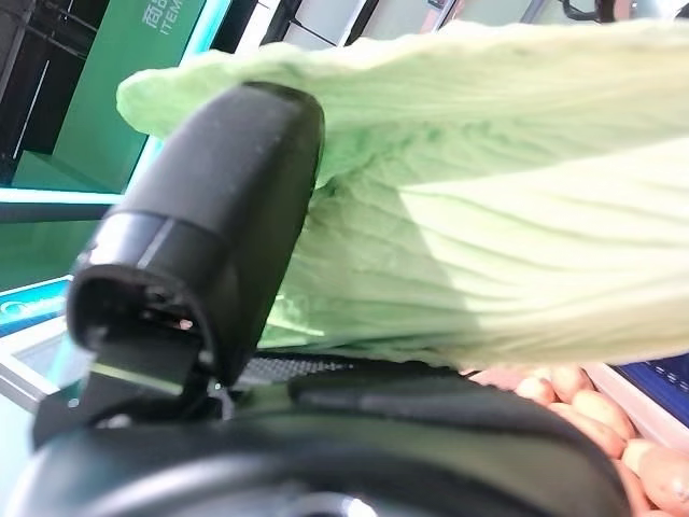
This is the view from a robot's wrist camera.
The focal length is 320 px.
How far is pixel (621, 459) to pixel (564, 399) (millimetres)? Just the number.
146

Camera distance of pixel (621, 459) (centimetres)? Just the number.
38.3

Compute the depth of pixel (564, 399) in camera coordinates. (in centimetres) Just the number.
52.4

